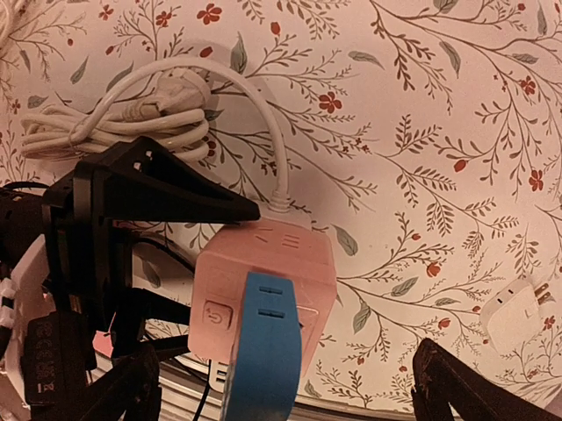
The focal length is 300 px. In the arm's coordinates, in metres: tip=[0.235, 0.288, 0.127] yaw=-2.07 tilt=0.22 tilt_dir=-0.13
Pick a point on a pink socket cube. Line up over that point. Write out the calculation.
Pink socket cube: pixel (268, 246)
Where the gripper would land: (286, 363)
Gap right in the image ≈ -0.011 m
Gap up in the image ≈ 0.026 m
Image right, in the arm's axes = (cos(yaw), sin(yaw)) = (cos(-2.07), sin(-2.07)) = (-0.479, -0.878)
Image up, in the arm's axes = (-sin(yaw), cos(yaw)) = (0.878, -0.479)
Move = gap right × image right + gap up × image up = -0.011 × (-0.479, -0.878) + 0.026 × (0.878, -0.479) = (0.028, -0.003) m
Goal = tip + move = (0.235, 0.288) + (0.028, -0.003) = (0.263, 0.285) m
Distance to move = √(0.028² + (-0.003)²) = 0.028 m
Lined up already (within 0.02 m)? 0.028 ≥ 0.02, so no
